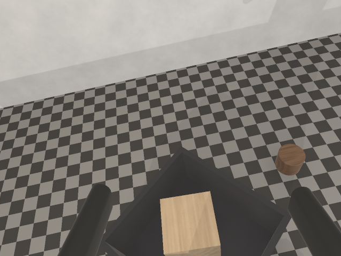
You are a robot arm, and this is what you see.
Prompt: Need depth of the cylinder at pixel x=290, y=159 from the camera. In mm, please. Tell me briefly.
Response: The depth is 268 mm.

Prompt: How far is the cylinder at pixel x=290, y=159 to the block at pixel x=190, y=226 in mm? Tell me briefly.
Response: I get 129 mm.

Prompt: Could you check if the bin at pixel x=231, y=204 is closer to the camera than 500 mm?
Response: yes

